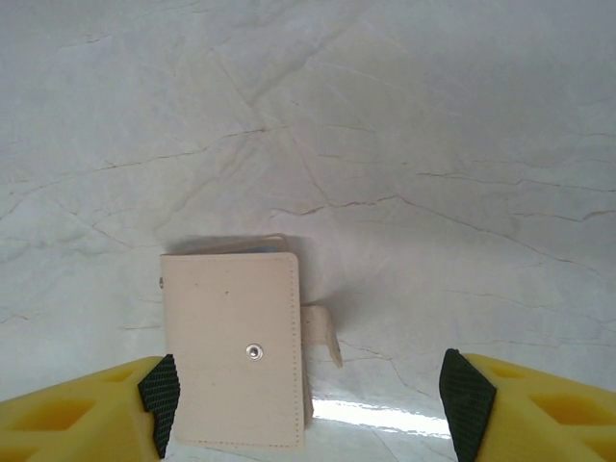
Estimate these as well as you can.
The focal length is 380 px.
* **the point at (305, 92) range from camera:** 20.9 centimetres.
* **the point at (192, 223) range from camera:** 22.1 centimetres.
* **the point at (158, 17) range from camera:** 22.6 centimetres.
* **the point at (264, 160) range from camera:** 21.3 centimetres.
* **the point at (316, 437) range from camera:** 20.7 centimetres.
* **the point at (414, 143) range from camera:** 19.8 centimetres.
